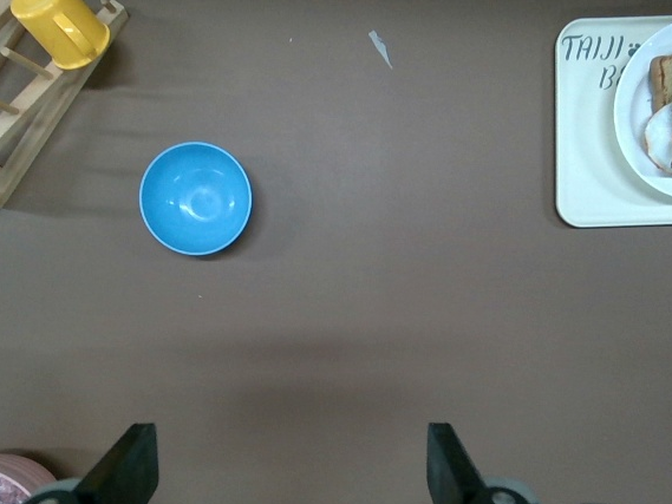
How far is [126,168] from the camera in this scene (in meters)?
0.589

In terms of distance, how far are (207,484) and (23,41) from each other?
63.3cm

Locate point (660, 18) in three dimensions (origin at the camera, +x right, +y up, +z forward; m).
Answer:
(0.414, 0.298, 0.598)

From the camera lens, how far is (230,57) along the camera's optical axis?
0.588 meters

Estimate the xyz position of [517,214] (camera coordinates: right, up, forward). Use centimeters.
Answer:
(23.9, 5.0, 60.9)

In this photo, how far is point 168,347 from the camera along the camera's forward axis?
601mm

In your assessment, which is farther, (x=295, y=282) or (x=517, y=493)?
(x=295, y=282)

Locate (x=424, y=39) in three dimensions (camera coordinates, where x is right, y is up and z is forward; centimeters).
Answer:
(11.4, 27.4, 59.5)

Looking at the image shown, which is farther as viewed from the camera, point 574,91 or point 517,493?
point 574,91

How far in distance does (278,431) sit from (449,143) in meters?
0.445

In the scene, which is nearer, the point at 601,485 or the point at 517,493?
the point at 517,493

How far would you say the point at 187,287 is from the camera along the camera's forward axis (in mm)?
598

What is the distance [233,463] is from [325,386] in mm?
165

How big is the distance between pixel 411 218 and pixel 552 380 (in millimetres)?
291

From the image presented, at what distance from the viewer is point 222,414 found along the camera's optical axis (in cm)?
60.7

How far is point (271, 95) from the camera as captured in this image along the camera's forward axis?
591 mm

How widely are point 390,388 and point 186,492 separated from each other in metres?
0.314

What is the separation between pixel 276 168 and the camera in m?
0.595

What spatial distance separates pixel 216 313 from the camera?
601 millimetres

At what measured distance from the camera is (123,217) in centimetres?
59.2

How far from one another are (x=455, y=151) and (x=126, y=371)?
1.719 feet
